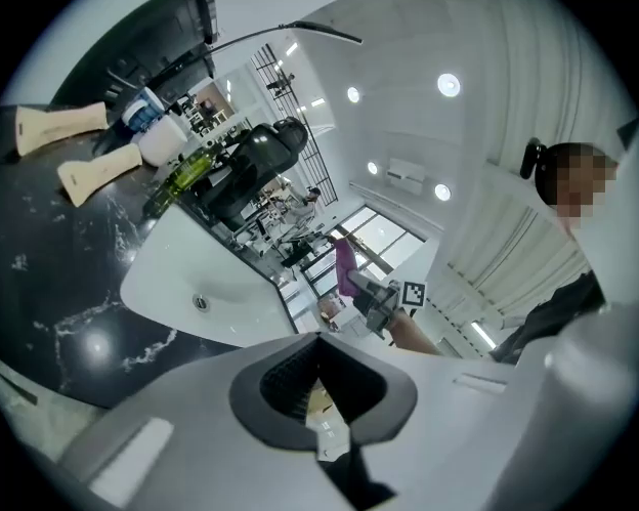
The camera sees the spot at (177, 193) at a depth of 27.4 centimeters.
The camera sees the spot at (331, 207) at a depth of 694.5 centimeters.
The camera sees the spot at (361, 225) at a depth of 648.1 centimeters.
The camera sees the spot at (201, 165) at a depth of 27.8 centimeters.
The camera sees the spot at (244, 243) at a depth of 48.1 centimeters.
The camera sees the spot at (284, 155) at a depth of 77.7 centimeters.
